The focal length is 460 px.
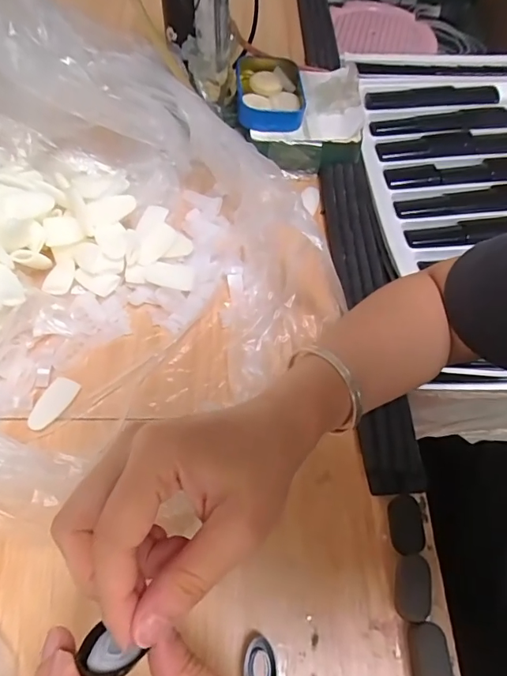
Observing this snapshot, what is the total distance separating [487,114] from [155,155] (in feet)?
1.48

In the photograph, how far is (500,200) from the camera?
0.53m

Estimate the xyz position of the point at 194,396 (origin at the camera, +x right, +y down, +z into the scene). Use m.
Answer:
(-0.048, 0.047, 0.368)

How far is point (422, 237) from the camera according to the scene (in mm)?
496

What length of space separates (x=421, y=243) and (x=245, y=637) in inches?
15.56

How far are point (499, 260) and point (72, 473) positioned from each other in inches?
12.04

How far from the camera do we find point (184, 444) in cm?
18.5

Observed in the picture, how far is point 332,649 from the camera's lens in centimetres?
29.4

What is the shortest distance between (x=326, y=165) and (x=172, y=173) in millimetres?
171

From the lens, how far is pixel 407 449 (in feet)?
1.13

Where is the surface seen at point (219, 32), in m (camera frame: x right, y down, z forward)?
(-0.033, -0.292, 0.430)

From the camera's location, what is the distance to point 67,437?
0.35 m

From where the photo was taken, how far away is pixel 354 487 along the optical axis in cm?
34.1

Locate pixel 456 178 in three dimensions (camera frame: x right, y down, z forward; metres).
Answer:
(0.239, -0.190, 0.541)

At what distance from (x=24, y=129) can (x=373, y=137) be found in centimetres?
39.6

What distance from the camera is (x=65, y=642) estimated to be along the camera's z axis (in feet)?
0.60

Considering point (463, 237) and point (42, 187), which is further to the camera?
point (463, 237)

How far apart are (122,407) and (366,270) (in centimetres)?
25.2

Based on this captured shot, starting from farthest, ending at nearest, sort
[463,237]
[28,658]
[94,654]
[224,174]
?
[463,237] → [224,174] → [28,658] → [94,654]

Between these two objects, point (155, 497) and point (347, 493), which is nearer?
point (155, 497)

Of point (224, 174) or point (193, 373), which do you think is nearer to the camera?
point (193, 373)

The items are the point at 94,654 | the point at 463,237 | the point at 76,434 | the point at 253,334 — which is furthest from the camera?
the point at 463,237

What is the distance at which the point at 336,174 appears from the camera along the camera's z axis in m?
0.49
